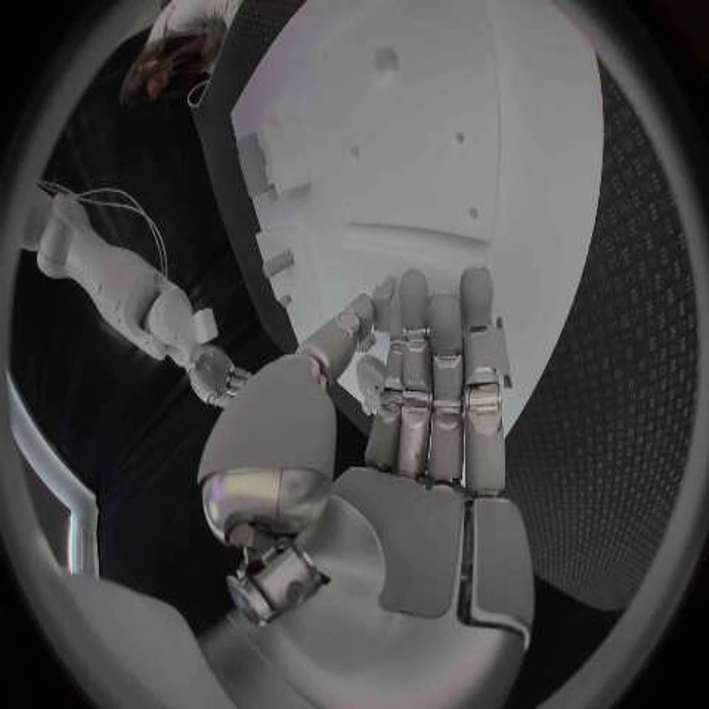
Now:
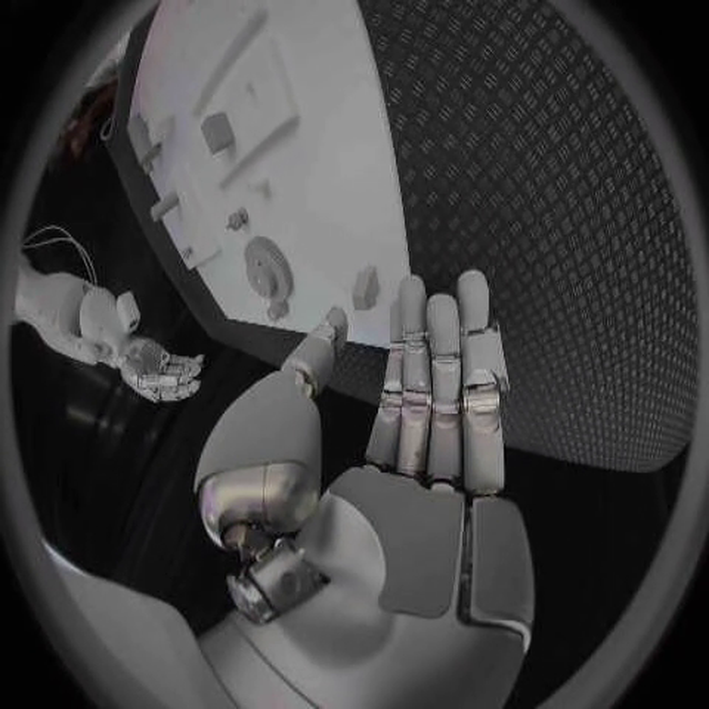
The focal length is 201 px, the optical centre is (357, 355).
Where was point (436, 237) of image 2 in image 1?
[516, 459]
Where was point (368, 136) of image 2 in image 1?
[511, 400]
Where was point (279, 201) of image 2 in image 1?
hidden
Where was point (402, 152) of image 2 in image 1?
[524, 419]
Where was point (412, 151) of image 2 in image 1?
[531, 423]
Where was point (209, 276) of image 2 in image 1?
[298, 322]
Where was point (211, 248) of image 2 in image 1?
[317, 319]
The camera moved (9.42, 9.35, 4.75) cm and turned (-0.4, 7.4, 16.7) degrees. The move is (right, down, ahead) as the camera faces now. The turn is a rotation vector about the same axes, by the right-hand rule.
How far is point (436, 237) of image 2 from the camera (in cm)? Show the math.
Same point in image 1: (516, 459)
Lens distortion: too large to triangulate
Depth by eye: about 11.4 cm
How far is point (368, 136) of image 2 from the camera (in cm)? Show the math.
Same point in image 1: (511, 400)
Lens distortion: too large to triangulate
Depth by eye: about 8.8 cm
